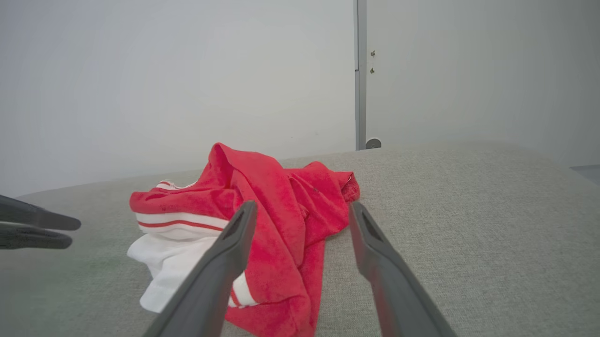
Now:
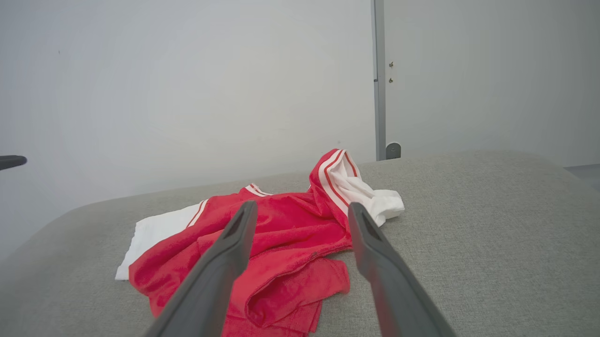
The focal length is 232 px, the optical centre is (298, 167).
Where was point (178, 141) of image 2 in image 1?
[133, 124]
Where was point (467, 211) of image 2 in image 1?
[460, 198]
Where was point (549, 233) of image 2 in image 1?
[556, 222]
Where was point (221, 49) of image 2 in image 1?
[187, 19]
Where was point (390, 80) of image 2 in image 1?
[371, 71]
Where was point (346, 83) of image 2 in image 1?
[326, 68]
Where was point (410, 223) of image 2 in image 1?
[396, 211]
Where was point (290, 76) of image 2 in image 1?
[264, 56]
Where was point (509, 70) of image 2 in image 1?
[490, 67]
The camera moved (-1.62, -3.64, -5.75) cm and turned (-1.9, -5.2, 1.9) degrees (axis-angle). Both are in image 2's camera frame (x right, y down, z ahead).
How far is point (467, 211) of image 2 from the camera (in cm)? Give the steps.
In image 1: (460, 198)
Lens distortion: small
With the camera's turn undone = (460, 198) rotated by (1.9, 5.2, -1.9) degrees = (494, 186)
Disparity in x = 494 - 467 = 27 px
Pixels from centre = 494 - 298 = 196 px
Depth = (focal length * move right - pixels from centre * move ahead) / disparity = (232 * (-1.62) - 196 * (-5.75)) / 27 = (-375.84 - (-1127)) / 27 = 751.16 / 27 = 27.8 cm
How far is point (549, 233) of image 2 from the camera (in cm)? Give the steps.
In image 1: (556, 222)
Lens distortion: too large to triangulate
Depth ≈ 23.8 cm
